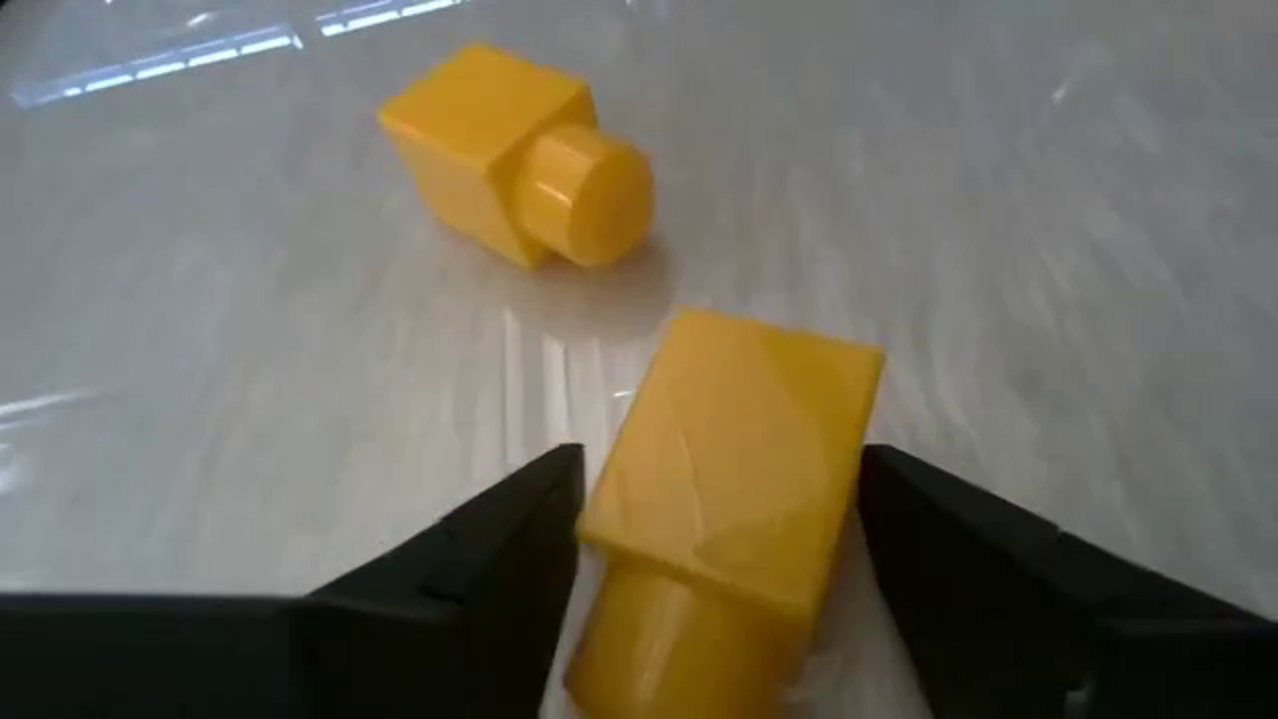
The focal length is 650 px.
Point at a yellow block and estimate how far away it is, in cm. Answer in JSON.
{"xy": [725, 490], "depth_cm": 7.9}
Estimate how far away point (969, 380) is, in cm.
12.0
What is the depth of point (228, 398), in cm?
14.7
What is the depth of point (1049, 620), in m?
0.061
